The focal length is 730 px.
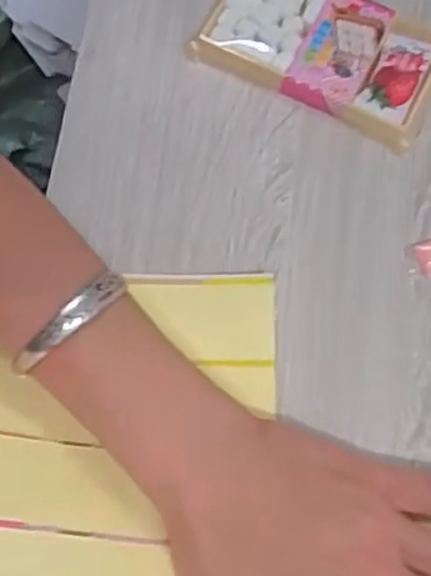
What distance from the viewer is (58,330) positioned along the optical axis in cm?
29.8

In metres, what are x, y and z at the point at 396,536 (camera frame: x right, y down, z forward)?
(0.075, 0.102, 0.316)

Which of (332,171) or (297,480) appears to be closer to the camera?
(297,480)

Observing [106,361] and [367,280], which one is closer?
[106,361]

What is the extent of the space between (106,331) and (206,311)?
76mm

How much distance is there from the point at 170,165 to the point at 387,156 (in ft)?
0.39

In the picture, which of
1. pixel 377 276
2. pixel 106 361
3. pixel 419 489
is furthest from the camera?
pixel 377 276

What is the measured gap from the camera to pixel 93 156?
40.1cm

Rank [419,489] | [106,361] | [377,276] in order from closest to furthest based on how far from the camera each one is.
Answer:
[106,361] < [419,489] < [377,276]

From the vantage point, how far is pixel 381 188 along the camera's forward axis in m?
0.39

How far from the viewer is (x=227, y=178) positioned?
39.6 centimetres

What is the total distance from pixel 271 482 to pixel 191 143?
19.0cm

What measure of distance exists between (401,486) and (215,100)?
0.22m

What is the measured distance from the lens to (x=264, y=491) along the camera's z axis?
0.999ft

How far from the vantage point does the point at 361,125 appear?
15.59 inches

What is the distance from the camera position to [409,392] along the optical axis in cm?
36.3

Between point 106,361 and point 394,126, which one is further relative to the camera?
point 394,126

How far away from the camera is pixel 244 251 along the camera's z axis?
383 mm

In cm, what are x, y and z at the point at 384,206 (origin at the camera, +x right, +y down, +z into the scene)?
(9.0, -4.4, 38.8)

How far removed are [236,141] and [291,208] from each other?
0.05 m

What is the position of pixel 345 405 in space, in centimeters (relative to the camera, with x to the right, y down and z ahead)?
(6.3, 5.6, 36.1)

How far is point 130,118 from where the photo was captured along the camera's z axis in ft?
1.34

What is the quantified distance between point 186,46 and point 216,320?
0.16m
